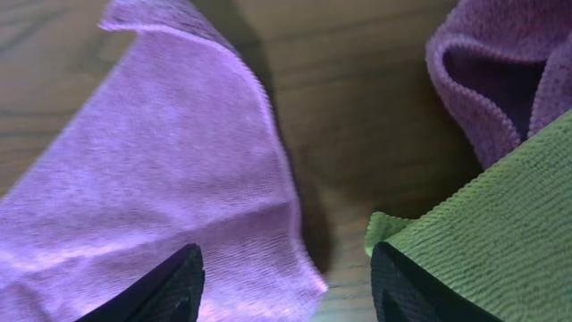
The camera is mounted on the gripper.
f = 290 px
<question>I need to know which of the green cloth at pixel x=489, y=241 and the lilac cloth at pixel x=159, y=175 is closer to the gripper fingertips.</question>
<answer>green cloth</answer>
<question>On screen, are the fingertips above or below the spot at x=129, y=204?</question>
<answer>below</answer>
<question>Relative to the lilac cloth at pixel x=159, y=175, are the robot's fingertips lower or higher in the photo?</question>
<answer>lower</answer>
